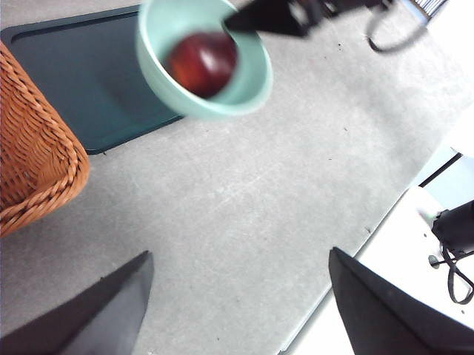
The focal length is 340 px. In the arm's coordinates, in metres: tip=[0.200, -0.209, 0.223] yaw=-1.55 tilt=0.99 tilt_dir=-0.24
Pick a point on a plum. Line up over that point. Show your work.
Plum: pixel (205, 60)
Spot straight below the gripper: (154, 339)
Offset right in the picture ≈ -0.001 m
Offset up in the picture ≈ 0.228 m
Picture right, in the arm's axes = (cos(yaw), sin(yaw)) = (cos(-1.55), sin(-1.55)) = (0.021, -1.000)
Picture up, in the arm's axes = (-sin(yaw), cos(yaw)) = (1.000, 0.021)
Move = offset right × picture right + offset up × picture up = -0.001 × (0.021, -1.000) + 0.228 × (1.000, 0.021) = (0.228, 0.006) m
New position = tip + move = (0.200, -0.209) + (0.228, 0.006) = (0.428, -0.203) m
Length of the move = √(0.228² + 0.006²) = 0.228 m
Lined up before moving (within 0.02 m)? 0.228 ≥ 0.02, so no
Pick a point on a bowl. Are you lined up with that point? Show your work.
Bowl: pixel (244, 96)
Spot straight below the gripper: (154, 339)
Offset right in the picture ≈ 0.043 m
Offset up in the picture ≈ 0.209 m
Picture right, in the arm's axes = (cos(yaw), sin(yaw)) = (cos(-1.55), sin(-1.55)) = (0.021, -1.000)
Picture up, in the arm's axes = (-sin(yaw), cos(yaw)) = (1.000, 0.021)
Move = offset right × picture right + offset up × picture up = 0.043 × (0.021, -1.000) + 0.209 × (1.000, 0.021) = (0.210, -0.039) m
New position = tip + move = (0.200, -0.209) + (0.210, -0.039) = (0.410, -0.248) m
Length of the move = √(0.210² + (-0.039)²) = 0.214 m
Lined up (within 0.02 m)? 0.214 ≥ 0.02, so no
